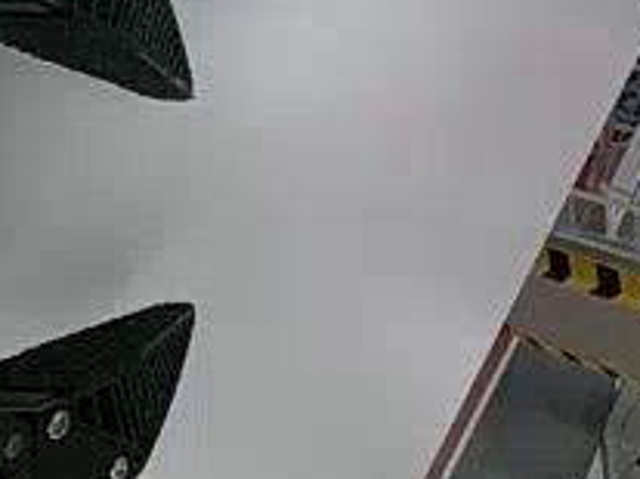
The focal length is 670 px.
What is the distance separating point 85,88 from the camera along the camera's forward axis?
22.9 centimetres

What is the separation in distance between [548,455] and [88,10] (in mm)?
4733

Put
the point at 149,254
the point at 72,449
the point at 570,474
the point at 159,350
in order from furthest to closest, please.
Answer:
the point at 570,474 → the point at 149,254 → the point at 159,350 → the point at 72,449

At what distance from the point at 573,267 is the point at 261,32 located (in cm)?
223.8

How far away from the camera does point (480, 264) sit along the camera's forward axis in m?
0.531

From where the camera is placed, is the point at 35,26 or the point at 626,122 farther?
the point at 626,122

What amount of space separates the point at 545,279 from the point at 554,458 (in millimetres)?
2540

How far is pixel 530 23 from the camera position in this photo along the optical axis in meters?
0.473

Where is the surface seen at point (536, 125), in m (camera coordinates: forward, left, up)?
(0.537, -0.181, 0.096)

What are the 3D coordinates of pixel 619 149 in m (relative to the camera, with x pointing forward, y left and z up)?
(2.167, -1.030, 0.307)

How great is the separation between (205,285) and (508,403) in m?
3.357

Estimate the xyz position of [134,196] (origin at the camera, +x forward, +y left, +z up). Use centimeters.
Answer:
(25.7, 6.6, 1.6)

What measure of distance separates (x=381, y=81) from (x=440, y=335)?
0.754 feet

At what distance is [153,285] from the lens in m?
0.276

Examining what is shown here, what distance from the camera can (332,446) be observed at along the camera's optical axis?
1.417 ft

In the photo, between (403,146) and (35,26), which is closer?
(35,26)

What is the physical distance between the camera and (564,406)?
429.5 centimetres

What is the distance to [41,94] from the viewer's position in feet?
0.717

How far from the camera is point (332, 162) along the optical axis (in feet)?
1.120

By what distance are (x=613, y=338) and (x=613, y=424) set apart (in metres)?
3.951

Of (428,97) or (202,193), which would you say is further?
(428,97)

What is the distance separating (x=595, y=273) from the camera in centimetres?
225.4

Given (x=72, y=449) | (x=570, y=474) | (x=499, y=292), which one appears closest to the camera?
(x=72, y=449)
